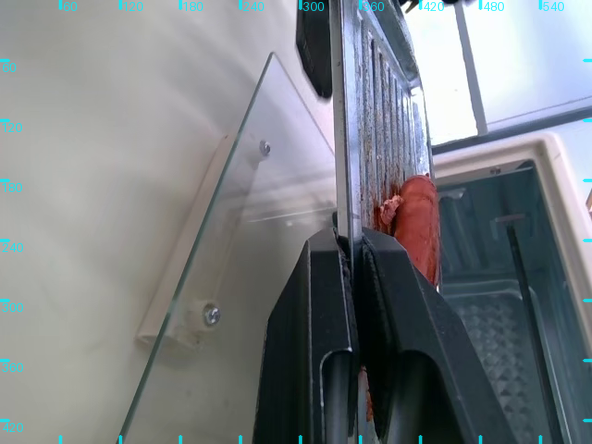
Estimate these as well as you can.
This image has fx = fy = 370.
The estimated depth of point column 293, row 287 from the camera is 6.9 cm.
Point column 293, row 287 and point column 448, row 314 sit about 2.8 cm from each other.
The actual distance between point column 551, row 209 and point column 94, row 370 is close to 25.3 cm.
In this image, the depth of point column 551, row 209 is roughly 21.7 cm.
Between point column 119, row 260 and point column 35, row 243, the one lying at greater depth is point column 119, row 260.
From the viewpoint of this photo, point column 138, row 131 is 19.3 cm away.
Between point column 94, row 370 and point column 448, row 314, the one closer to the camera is point column 448, row 314.
